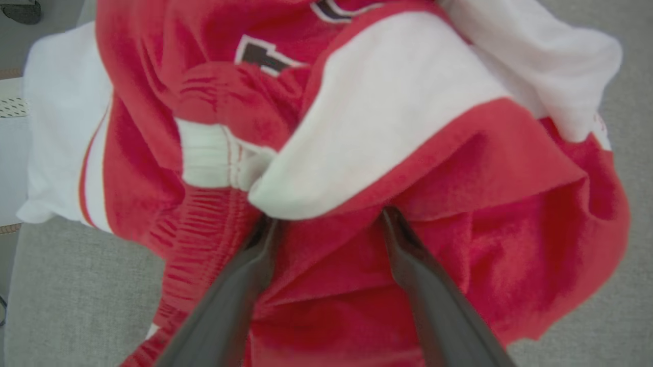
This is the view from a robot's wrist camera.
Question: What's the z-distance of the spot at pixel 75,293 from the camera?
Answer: Maybe 11.3 cm.

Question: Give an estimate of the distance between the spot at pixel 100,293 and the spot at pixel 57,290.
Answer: I get 2.5 cm.

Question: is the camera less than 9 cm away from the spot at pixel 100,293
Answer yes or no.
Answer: no

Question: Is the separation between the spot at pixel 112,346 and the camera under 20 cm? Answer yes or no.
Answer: yes

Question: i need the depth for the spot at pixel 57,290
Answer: The depth is 11.3 cm.

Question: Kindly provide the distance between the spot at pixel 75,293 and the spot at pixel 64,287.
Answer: About 0.8 cm.

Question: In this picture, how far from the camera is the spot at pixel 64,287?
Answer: Roughly 11.3 cm.

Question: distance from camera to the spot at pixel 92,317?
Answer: 11.2 cm or so.

